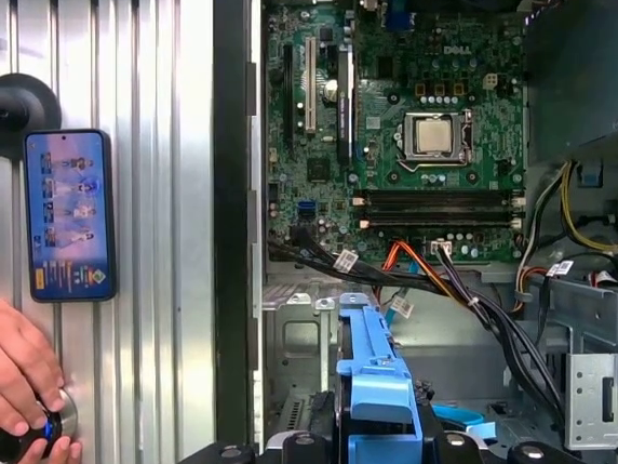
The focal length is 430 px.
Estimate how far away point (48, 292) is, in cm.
41.1
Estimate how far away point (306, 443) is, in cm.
10.7
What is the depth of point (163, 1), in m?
0.420
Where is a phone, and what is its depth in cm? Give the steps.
Position in the image: (68, 180)
Endpoints: (66, 130), (74, 300)
Span in pixels = √((74 - 66)² + (300 - 130)²) = 170 px
Actual span ≈ 16.5 cm
Depth = focal length · actual span / span in pixels = 430 · 16.5 / 170 = 41.7 cm
